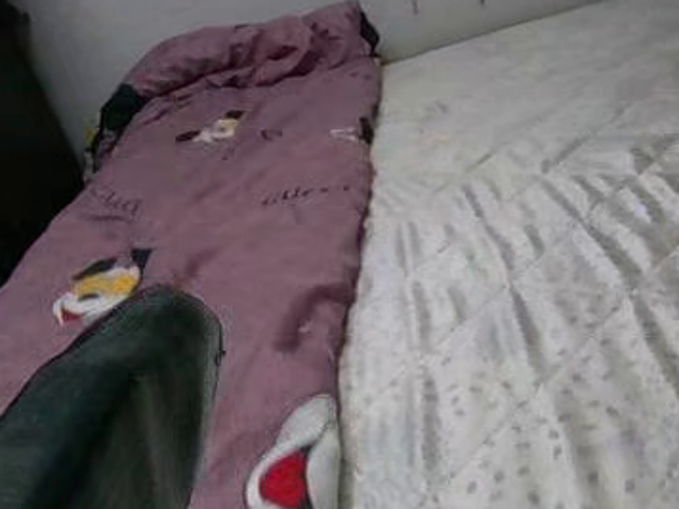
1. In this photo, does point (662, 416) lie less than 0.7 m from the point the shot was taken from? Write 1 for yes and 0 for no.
1
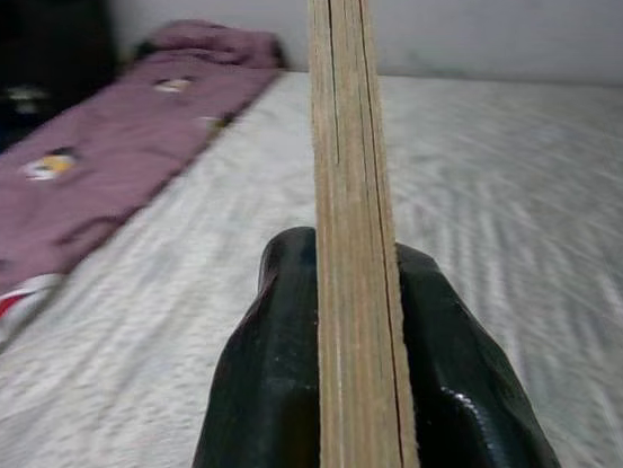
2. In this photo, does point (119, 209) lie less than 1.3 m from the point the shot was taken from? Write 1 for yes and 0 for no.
1
